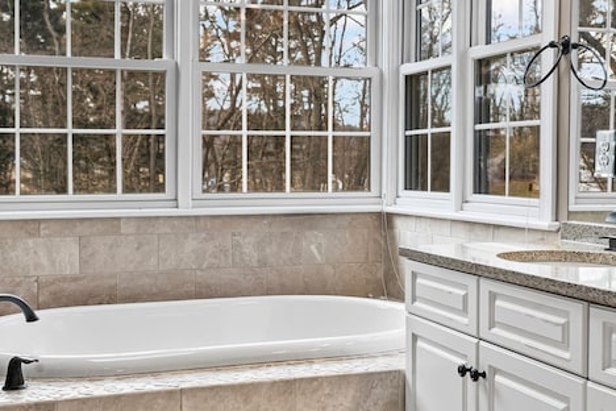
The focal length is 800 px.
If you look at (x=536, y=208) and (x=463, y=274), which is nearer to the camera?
(x=463, y=274)

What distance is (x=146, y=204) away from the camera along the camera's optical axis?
3.93 m

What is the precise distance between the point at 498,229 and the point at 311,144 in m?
1.30

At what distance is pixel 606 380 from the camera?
177 cm

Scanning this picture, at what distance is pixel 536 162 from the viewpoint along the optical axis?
10.2ft

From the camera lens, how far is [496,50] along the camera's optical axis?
11.0 ft

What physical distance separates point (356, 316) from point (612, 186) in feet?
5.10

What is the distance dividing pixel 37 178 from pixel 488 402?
2.47 meters

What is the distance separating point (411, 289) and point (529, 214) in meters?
0.73

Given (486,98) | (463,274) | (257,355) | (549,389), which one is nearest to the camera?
(549,389)

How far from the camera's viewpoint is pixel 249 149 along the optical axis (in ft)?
13.5

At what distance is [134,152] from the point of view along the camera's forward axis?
393 cm

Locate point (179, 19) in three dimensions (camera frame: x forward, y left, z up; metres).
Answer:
(3.90, 0.63, 0.92)

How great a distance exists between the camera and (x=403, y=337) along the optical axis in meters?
2.97

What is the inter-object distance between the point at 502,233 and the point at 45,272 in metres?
2.08

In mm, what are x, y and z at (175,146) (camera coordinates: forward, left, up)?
(3962, 657, 291)

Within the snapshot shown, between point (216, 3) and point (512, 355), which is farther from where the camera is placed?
point (216, 3)

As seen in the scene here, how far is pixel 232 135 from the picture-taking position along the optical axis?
4067mm

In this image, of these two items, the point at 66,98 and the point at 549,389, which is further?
the point at 66,98

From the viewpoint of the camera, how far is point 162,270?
12.8ft

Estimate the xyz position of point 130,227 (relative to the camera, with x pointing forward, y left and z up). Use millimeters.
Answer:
(3846, 850, -104)

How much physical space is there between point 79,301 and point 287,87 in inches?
58.5

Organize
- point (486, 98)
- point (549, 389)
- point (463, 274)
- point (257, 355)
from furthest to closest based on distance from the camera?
point (486, 98) → point (257, 355) → point (463, 274) → point (549, 389)
